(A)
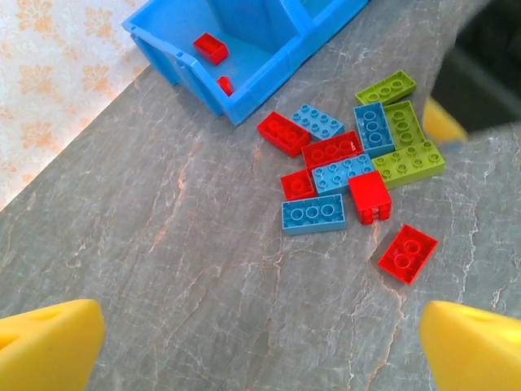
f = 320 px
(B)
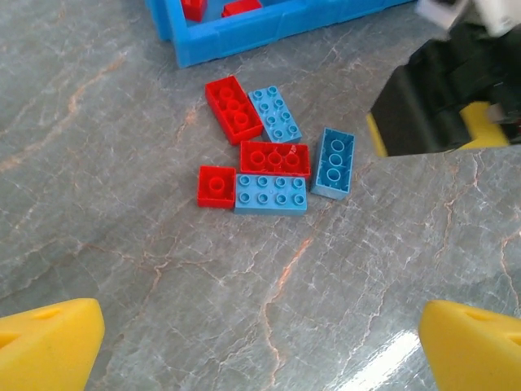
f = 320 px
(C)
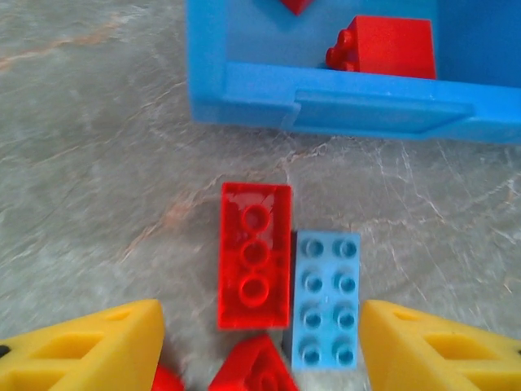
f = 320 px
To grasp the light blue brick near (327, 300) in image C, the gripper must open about three centimetres.
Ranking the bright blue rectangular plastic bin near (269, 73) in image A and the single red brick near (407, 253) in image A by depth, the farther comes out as the bright blue rectangular plastic bin.
